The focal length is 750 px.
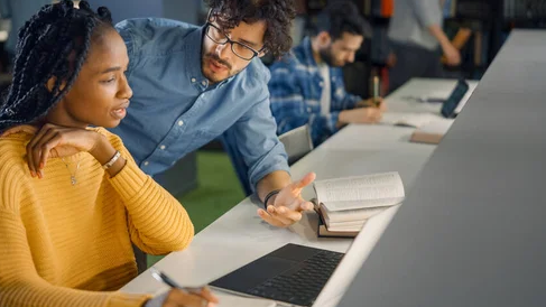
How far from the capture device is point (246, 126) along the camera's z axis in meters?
2.11

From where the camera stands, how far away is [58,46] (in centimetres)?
135

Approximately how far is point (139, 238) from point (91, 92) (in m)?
0.37

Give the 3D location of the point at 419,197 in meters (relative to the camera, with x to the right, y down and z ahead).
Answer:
(0.16, 0.05, 0.81)

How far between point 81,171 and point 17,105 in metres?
0.20

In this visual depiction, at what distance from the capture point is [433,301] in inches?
22.9

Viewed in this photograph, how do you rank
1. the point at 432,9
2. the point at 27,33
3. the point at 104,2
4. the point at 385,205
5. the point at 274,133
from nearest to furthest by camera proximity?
the point at 27,33, the point at 385,205, the point at 274,133, the point at 104,2, the point at 432,9

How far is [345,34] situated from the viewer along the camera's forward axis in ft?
10.9

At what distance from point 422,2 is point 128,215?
389 cm

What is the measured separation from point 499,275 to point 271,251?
3.50ft

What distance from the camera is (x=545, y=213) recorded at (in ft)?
2.45

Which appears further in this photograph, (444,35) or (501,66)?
(444,35)

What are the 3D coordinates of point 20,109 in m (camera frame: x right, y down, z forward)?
(-0.46, -0.08, 1.36)

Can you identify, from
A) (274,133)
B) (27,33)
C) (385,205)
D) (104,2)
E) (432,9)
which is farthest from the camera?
(432,9)

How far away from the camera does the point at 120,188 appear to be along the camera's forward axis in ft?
4.86

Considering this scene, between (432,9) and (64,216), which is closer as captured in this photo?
(64,216)

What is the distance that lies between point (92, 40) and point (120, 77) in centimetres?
9

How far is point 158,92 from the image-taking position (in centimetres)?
200

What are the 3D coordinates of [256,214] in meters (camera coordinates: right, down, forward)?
(-0.04, 0.16, 1.95)

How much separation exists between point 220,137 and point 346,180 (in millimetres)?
546

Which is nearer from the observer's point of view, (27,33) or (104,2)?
(27,33)

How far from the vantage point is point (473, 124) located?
1269 millimetres

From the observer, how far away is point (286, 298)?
138 cm
